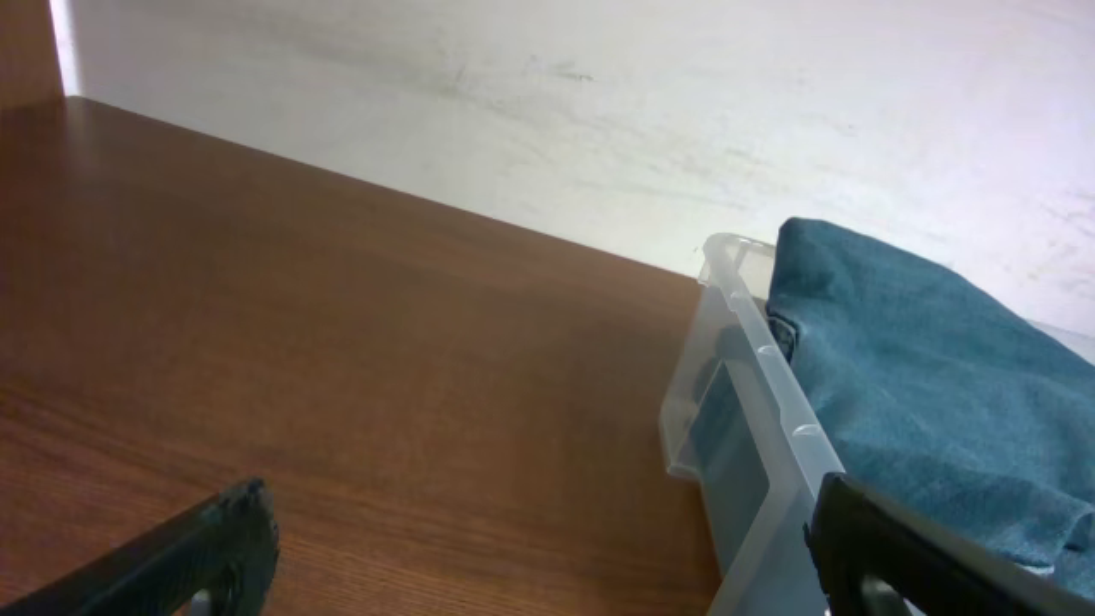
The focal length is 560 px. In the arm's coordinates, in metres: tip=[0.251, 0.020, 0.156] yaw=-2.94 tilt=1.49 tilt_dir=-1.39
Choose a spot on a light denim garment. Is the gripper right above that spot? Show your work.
Light denim garment: at (952, 394)
Spot straight below the gripper: below the image
Gap right in the image: about 0.227 m
Gap up in the image: about 0.157 m
Image right, in the arm's axes = (cos(yaw), sin(yaw)) = (cos(-2.94), sin(-2.94)) = (-0.980, -0.200)
Image up, in the arm's axes = (-sin(yaw), cos(yaw)) = (0.200, -0.980)
Move = gap right * image right + gap up * image up = 0.227 * (-0.980, -0.200) + 0.157 * (0.200, -0.980) = (-0.191, -0.199) m
New position = tip + move = (0.251, 0.020) + (-0.191, -0.199) = (0.060, -0.179) m
Distance to move = sqrt((-0.191)^2 + (-0.199)^2) = 0.276 m
Lined up (within 0.02 m)? 0.276 >= 0.02, so no
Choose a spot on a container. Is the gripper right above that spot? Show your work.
Container: at (743, 467)
Spot straight below the gripper: below the image
Gap right in the image: about 0.137 m
Gap up in the image: about 0.143 m
Image right, in the arm's axes = (cos(yaw), sin(yaw)) = (cos(-2.94), sin(-2.94)) = (-0.980, -0.200)
Image up, in the arm's axes = (-sin(yaw), cos(yaw)) = (0.200, -0.980)
Move = gap right * image right + gap up * image up = 0.137 * (-0.980, -0.200) + 0.143 * (0.200, -0.980) = (-0.106, -0.168) m
New position = tip + move = (0.251, 0.020) + (-0.106, -0.168) = (0.145, -0.148) m
Distance to move = sqrt((-0.106)^2 + (-0.168)^2) = 0.199 m
Lined up (within 0.02 m)? 0.199 >= 0.02, so no
